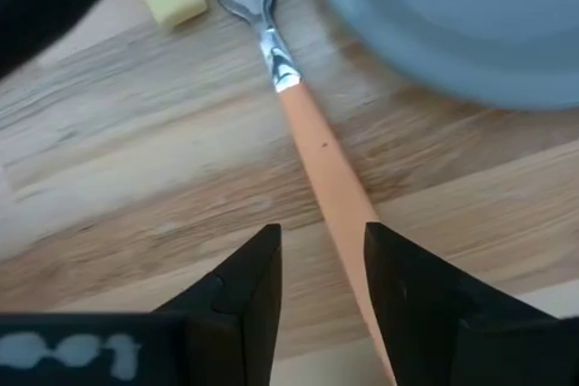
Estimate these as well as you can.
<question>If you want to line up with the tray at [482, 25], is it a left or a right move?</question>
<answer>right</answer>
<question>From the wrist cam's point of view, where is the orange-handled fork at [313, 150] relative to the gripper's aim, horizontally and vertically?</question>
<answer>left 3 mm; up 20 mm</answer>
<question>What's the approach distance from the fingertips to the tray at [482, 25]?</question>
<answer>35 mm</answer>
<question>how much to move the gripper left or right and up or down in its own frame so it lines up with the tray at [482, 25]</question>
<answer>right 50 mm; up 57 mm</answer>
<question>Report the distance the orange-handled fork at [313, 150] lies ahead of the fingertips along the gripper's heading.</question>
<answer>23 mm</answer>
